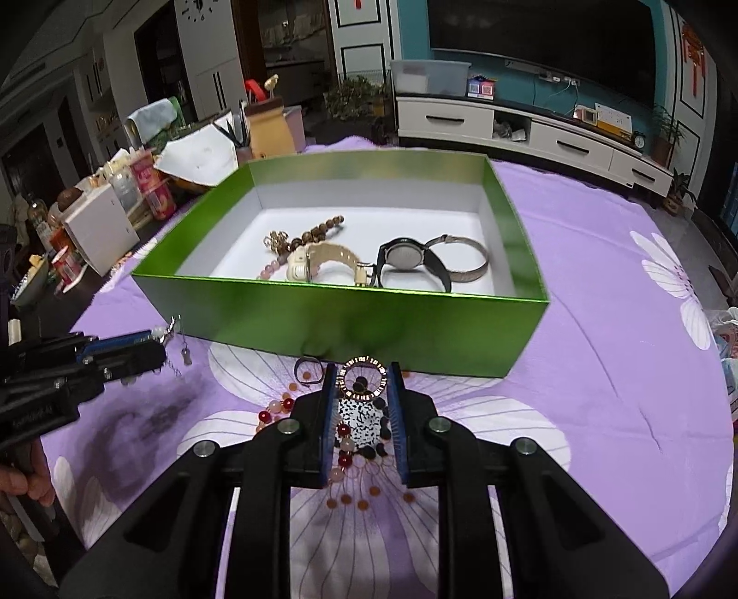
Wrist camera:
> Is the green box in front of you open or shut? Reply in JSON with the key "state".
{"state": "open"}
> What's the depth of the table seen at (x=599, y=323) in this frame? Round it.
18 centimetres
> Calculate the distance from the spot at (x=512, y=397) to the spot at (x=138, y=320). Round it.
34 centimetres
> Is the spot at (x=421, y=255) more distant from the camera than 10 centimetres? Return a boolean.
true
> The tablecloth seen at (x=575, y=369) to the table seen at (x=599, y=323), how far? Round it.
6 centimetres
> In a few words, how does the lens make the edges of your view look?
Curved, with dark corners
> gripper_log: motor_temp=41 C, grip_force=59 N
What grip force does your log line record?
The log line records a grip force of 59 N.
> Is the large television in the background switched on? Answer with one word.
No
